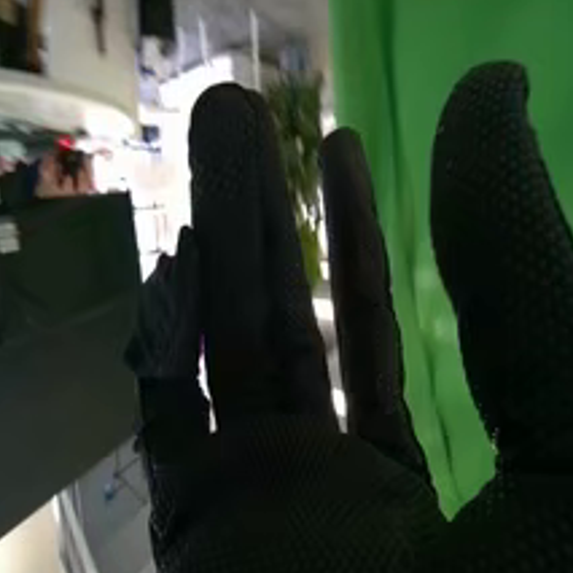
1. How far does the point at (469, 464) lie from the point of view of this shot in feet?
3.9 ft
2. For this image, determine the depth of the point at (399, 286). Measure in feet.
4.1 ft
3. how far between the point at (469, 464) and the point at (106, 84)
Measure in feet.
7.2 ft
4. From the camera's point of view, is the point at (488, 461) or the point at (106, 84) farther away?
The point at (106, 84)
5. Given the point at (421, 186) and the point at (305, 184), return the one farther from the camera.
The point at (305, 184)
6. How much distance separates the camera from the point at (375, 119) in feet?
4.1 ft
7. What is the direct line distance between the point at (421, 186) and the point at (488, 461) in feet?
2.1 ft
